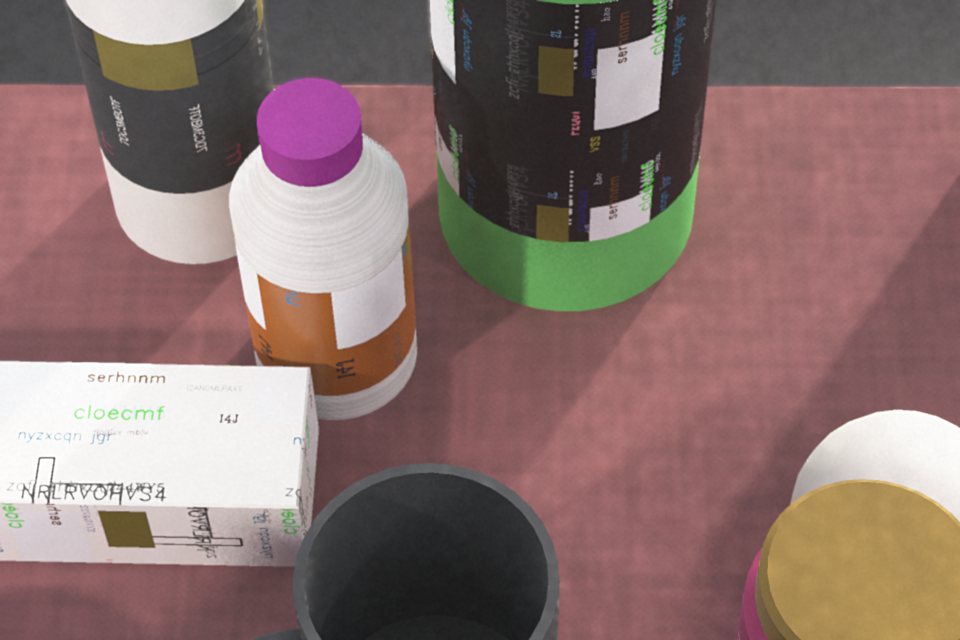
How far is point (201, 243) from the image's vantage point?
2.578 feet

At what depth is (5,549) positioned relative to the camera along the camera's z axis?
726 mm

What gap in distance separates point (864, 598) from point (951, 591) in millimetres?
22

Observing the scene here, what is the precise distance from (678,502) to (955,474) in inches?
3.99

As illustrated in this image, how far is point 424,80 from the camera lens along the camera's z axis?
68.82 inches

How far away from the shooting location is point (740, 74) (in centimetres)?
174.7

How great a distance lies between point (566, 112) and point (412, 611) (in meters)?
0.159

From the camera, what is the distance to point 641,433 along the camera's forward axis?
756mm

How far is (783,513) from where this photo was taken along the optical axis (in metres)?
0.596

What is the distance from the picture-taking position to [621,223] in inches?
29.38

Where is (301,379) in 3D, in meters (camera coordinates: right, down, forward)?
(-0.055, 0.018, 0.723)

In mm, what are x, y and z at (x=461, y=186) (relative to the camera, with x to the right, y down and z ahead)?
(-6, -43, 754)

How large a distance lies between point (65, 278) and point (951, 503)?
310 mm

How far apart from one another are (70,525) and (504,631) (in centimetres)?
13.6

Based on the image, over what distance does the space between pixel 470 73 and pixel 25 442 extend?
0.176 metres

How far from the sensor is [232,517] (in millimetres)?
705

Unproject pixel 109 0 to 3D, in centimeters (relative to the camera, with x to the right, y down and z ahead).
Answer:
(-10.9, -9.4, 68.6)

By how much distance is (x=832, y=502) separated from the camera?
0.596 metres
